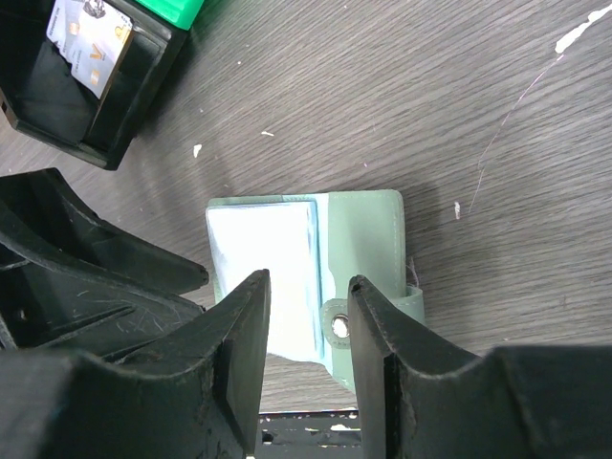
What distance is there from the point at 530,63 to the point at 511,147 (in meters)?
0.036

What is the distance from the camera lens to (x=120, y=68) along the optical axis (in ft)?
0.865

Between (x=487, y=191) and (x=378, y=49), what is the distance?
0.300 ft

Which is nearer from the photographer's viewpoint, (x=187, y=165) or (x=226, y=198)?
(x=226, y=198)

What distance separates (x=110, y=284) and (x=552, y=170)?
20.7 cm

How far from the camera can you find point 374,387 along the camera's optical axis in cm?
8.1

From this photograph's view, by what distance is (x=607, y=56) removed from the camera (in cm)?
15.9

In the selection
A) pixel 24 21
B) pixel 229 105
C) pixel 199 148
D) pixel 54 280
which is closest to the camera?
pixel 54 280

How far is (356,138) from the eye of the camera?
0.737 feet

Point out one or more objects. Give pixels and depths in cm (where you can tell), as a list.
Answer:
- snap strap (337,328)
- black tray (50,100): 30.9 cm

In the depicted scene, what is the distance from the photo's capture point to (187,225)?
31.0cm

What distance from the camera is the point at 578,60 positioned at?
0.165 m

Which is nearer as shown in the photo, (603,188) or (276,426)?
(603,188)

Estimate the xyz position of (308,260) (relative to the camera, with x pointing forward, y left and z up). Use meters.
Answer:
(0.214, -0.001, -0.016)

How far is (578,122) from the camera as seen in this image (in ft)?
0.547

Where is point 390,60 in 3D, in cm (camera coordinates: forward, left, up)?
(20.9, -4.3, 8.6)

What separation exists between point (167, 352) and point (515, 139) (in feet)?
0.554

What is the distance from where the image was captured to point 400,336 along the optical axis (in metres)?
0.087
